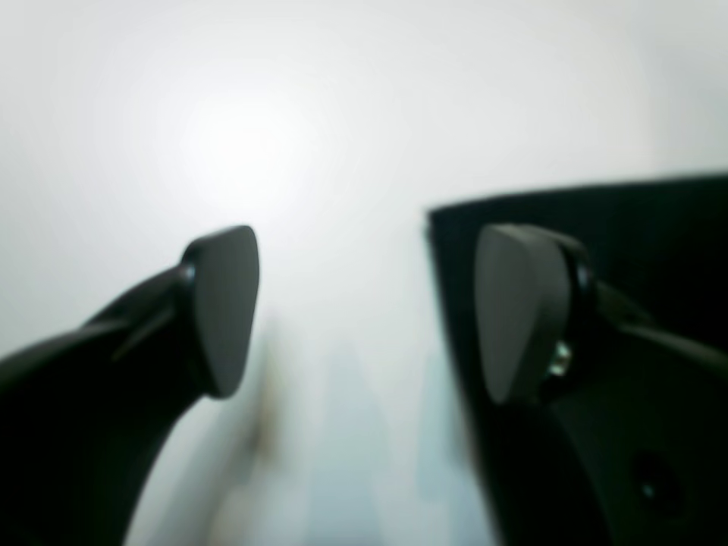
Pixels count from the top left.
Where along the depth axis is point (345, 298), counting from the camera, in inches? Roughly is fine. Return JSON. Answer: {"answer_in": 6}
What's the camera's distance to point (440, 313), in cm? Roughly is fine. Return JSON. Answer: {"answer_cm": 16}
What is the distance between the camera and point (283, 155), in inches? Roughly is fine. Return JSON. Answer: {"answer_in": 7}
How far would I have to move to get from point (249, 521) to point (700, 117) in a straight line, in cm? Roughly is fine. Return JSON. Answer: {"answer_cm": 26}
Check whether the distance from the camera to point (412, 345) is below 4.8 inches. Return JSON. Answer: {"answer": false}
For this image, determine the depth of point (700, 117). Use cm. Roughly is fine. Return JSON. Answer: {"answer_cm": 19}
